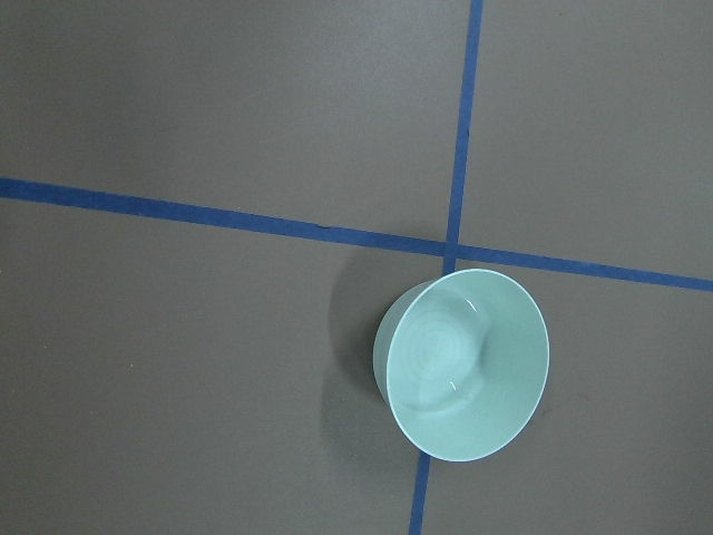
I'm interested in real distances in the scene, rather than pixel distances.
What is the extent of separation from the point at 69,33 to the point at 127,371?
180 millimetres

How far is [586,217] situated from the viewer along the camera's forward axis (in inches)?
15.81

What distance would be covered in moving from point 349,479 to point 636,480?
0.876 ft

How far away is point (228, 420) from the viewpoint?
309 millimetres

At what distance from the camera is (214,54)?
0.959 ft

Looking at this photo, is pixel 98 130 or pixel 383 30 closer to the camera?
pixel 98 130

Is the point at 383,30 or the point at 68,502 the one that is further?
the point at 383,30

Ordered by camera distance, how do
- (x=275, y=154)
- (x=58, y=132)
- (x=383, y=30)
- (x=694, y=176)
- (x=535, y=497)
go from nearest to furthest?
(x=58, y=132), (x=275, y=154), (x=383, y=30), (x=535, y=497), (x=694, y=176)

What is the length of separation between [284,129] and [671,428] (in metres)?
0.415

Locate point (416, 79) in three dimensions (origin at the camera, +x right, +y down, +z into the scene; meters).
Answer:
(0.039, -0.125, 0.340)

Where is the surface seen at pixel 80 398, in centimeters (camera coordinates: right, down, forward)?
(-14.9, 6.9, 27.8)

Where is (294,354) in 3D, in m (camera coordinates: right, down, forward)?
(-0.038, 0.053, 0.321)

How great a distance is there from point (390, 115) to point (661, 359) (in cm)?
31.7

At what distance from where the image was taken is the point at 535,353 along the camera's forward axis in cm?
34.1

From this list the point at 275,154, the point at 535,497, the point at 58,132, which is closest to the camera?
the point at 58,132

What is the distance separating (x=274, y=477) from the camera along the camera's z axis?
321mm

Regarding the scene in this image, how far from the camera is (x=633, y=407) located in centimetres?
43.3

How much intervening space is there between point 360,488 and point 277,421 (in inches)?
3.02

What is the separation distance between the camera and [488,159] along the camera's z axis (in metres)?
0.365

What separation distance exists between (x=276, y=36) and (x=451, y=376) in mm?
245

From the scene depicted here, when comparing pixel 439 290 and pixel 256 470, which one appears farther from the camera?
pixel 439 290

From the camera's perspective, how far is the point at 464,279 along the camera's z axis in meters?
0.326

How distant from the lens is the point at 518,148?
0.373 m
